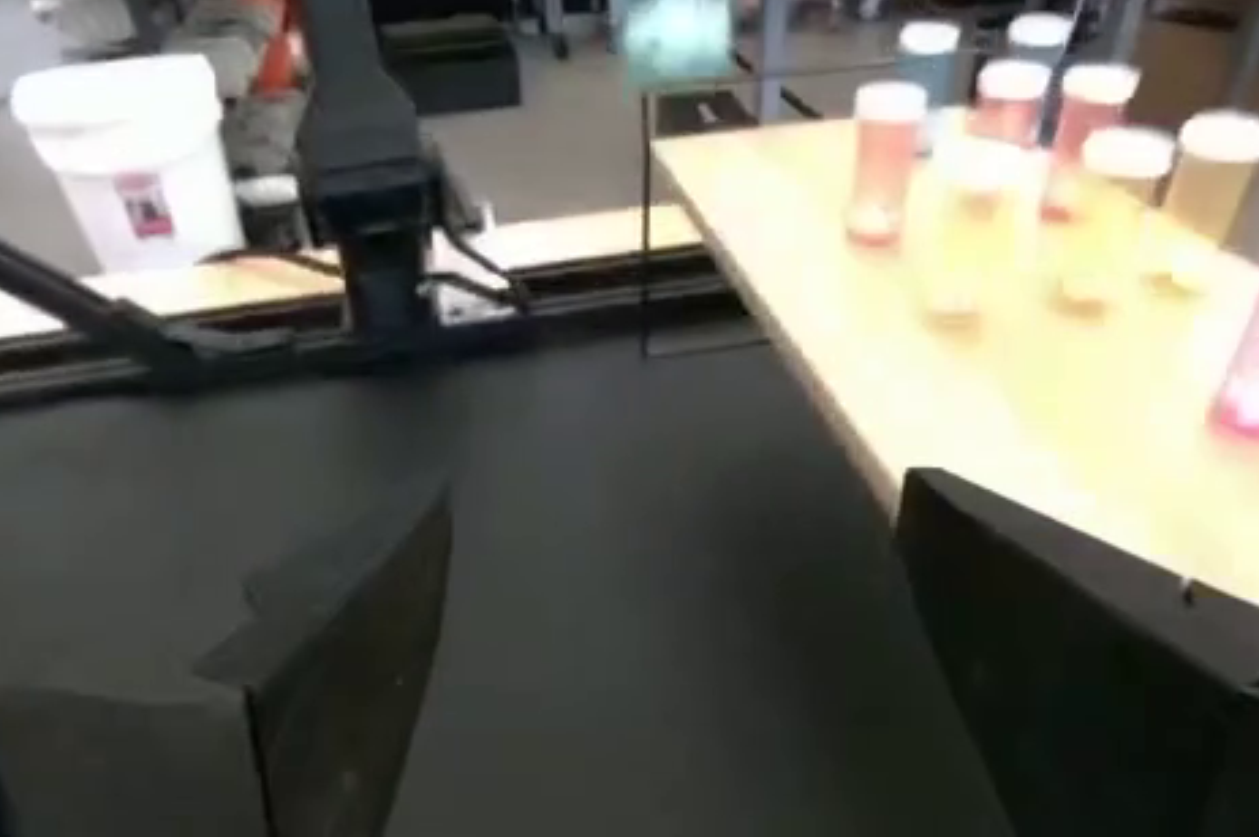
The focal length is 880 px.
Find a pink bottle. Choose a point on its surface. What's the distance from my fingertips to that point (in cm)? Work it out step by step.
Where the fingertips would meet: pixel (674, 501), depth ≈ 10.9 cm
Pink bottle: pixel (890, 101), depth ≈ 35.3 cm
Forward = object depth - fingertip depth = 35.3 - 10.9 = 24.4 cm
Right of the fingertips ≈ 11.1 cm
Down from the fingertips ≈ -11.9 cm
Distance = √(forward² + right² + down²) = √(24.4² + 11.1² + (-11.9)²) = 29.3 cm
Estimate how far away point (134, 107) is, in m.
2.02
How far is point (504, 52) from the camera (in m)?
3.54
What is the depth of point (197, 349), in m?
0.55
